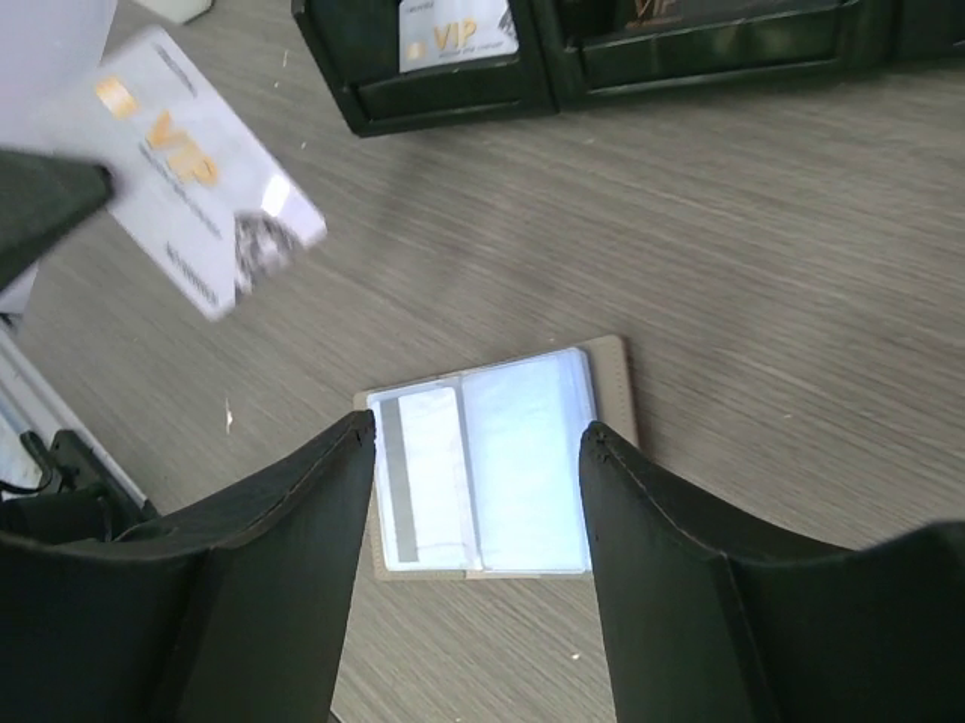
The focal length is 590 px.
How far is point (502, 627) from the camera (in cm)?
28.6
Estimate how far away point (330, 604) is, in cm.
11.0
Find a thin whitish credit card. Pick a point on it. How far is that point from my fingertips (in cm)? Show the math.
Where the fingertips would meet: pixel (473, 432), depth ≈ 14.9 cm
Thin whitish credit card: pixel (205, 199), depth ≈ 19.9 cm
Forward = object depth − fingertip depth = 19.9 − 14.9 = 5.0 cm
Right of the fingertips ≈ -9.2 cm
Down from the fingertips ≈ -7.3 cm
Total distance = √(forward² + right² + down²) = √(5.0² + (-9.2)² + (-7.3)²) = 12.8 cm
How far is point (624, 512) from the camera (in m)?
0.101
